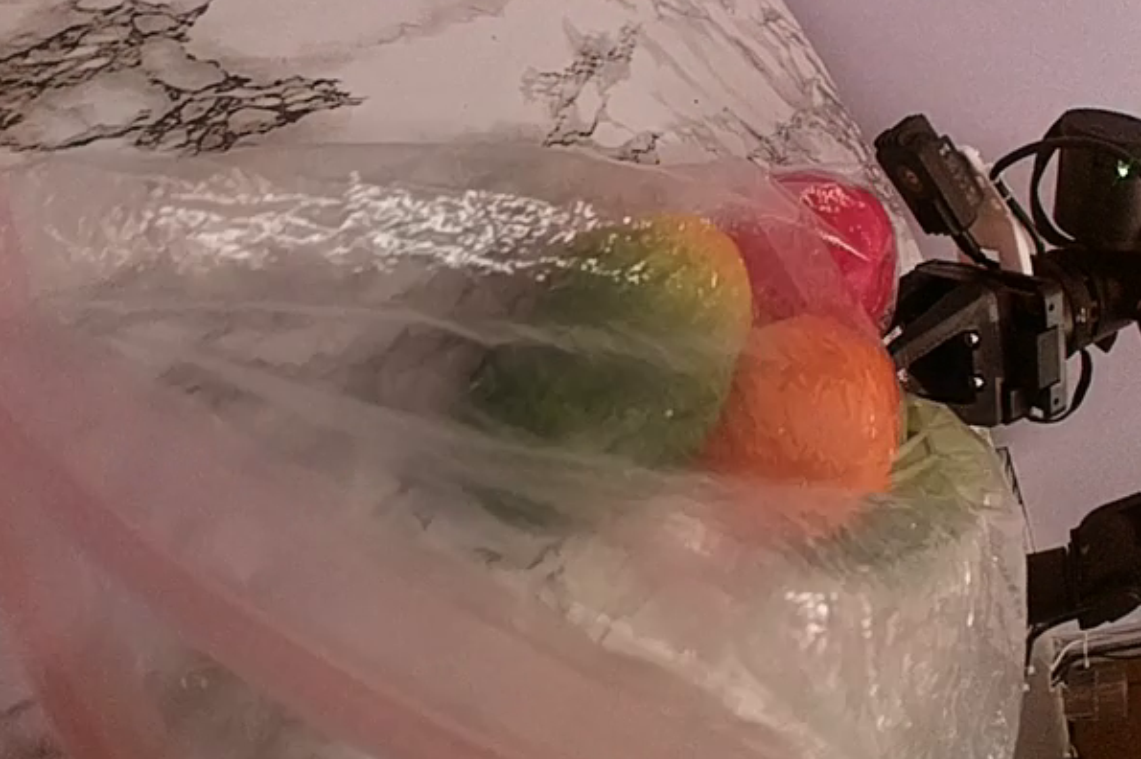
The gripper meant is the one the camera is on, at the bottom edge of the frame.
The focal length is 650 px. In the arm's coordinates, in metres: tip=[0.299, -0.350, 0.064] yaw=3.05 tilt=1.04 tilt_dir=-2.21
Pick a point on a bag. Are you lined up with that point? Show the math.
Bag: pixel (488, 453)
Going straight down, the gripper lands at: (418, 700)
Offset right in the image ≈ 0.017 m
Offset up in the image ≈ 0.063 m
Image right, in the arm's axes = (cos(yaw), sin(yaw)) = (cos(3.05), sin(3.05)) = (-0.996, 0.091)
Image up, in the arm's axes = (-sin(yaw), cos(yaw)) = (-0.091, -0.996)
Move = offset right · image right + offset up · image up = 0.017 · (-0.996, 0.091) + 0.063 · (-0.091, -0.996) = (-0.023, -0.061) m
New position = tip + move = (0.299, -0.350) + (-0.023, -0.061) = (0.276, -0.411) m
Length of the move = √((-0.023)² + (-0.061)²) = 0.065 m
Lined up (within 0.02 m)? 0.065 ≥ 0.02, so no
